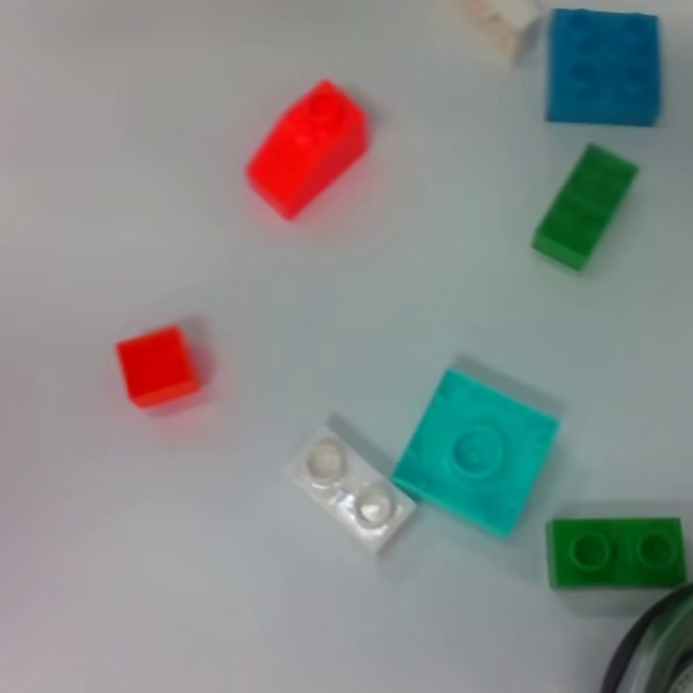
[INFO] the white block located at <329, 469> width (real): 1.5 centimetres
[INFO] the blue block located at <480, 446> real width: 3.3 centimetres
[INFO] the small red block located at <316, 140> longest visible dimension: 3.6 centimetres
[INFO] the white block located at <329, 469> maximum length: 3.2 centimetres
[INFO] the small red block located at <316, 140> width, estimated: 2.2 centimetres
